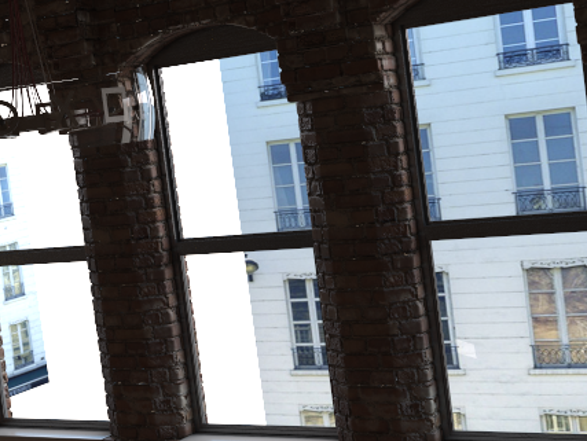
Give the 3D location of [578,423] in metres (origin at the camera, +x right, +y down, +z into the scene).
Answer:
(1.28, 0.91, 5.54)

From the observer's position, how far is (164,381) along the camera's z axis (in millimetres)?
6556

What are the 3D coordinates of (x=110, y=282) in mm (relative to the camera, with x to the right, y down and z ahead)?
(-987, 332, 6598)

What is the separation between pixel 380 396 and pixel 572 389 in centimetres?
90

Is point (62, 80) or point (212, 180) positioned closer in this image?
point (62, 80)

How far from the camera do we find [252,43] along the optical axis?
612 centimetres

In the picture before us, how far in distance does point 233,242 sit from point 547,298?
170 cm

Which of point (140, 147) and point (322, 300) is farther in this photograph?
point (140, 147)

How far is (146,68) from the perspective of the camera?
6.47 metres

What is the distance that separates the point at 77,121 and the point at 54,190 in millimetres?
3468

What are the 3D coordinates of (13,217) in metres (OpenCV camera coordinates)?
(-1.65, -0.02, 7.17)

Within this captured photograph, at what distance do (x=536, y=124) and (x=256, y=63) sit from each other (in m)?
1.51

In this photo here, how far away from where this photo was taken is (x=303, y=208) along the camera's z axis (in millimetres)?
6144

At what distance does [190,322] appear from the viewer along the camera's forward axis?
6575mm

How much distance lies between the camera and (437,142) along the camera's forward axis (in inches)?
225

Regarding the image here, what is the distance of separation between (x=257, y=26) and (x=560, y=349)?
2076 millimetres

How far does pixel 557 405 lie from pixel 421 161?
4.21 feet

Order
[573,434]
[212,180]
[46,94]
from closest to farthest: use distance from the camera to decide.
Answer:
[46,94] → [573,434] → [212,180]

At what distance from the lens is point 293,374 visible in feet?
20.6

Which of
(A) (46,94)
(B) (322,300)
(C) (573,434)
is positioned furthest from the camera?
(B) (322,300)

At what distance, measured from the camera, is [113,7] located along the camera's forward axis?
20.6 feet

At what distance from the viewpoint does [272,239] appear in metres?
6.22
